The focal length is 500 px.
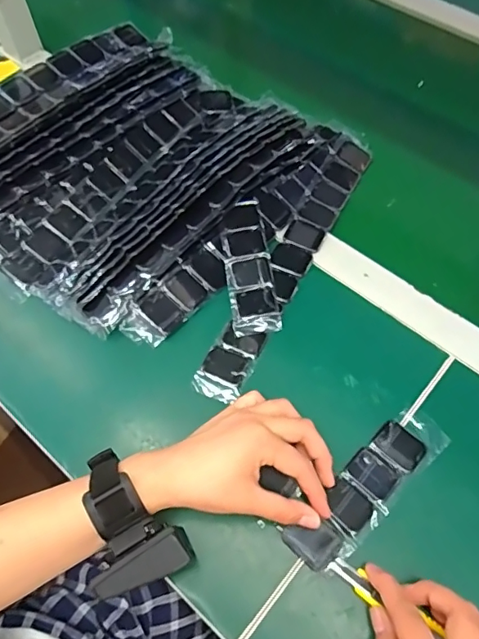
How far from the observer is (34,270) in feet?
1.671

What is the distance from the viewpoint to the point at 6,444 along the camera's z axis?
0.868 metres

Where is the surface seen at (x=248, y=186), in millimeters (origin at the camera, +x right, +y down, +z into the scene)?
(10, -140, 530)

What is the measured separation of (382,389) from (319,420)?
2.51 inches

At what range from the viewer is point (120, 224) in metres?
0.506

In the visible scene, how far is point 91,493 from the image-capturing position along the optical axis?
0.350 meters

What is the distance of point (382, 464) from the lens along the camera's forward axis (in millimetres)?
414

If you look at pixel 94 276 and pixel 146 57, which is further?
pixel 146 57

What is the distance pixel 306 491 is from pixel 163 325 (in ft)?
0.645

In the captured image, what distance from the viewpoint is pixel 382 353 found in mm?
467

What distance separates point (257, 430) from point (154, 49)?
0.497 m

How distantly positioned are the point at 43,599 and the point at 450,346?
470 mm

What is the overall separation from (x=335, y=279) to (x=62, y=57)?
1.448ft

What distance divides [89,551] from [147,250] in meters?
0.265

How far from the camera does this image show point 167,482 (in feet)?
1.187

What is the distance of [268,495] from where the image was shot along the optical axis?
373mm

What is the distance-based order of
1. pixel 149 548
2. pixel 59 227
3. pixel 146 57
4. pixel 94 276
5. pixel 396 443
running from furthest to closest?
pixel 146 57 > pixel 59 227 > pixel 94 276 > pixel 396 443 > pixel 149 548

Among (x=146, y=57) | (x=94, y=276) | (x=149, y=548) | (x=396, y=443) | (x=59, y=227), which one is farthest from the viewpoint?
(x=146, y=57)

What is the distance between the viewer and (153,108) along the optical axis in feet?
1.924

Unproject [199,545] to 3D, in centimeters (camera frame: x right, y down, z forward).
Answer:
(-3.1, 17.6, 39.4)

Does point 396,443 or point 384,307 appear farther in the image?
point 384,307

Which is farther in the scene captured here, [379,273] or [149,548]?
[379,273]

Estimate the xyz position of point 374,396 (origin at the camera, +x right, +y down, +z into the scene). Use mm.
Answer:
(119, 68, 444)
